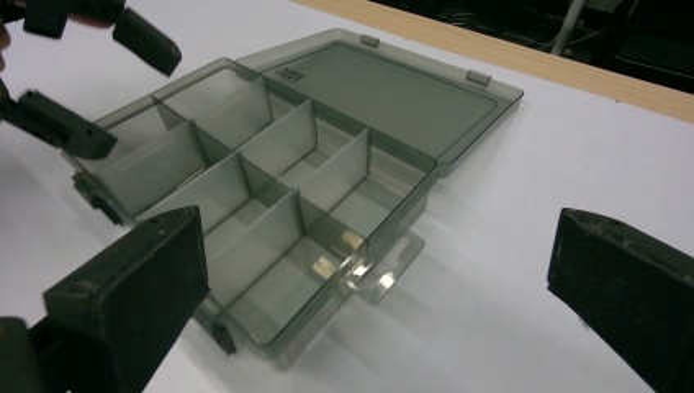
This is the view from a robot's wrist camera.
As seen in the photo, which lies farther from the camera: the point at (501, 198) or the point at (40, 117)?
=> point at (501, 198)
Judging by depth only, is the point at (662, 61) nearer to the viewer than the point at (454, 118)? Yes or no?
=> no
How far does the point at (241, 375) lie from the point of view of this shot, in inches? Leave out the unit.
=> 6.5
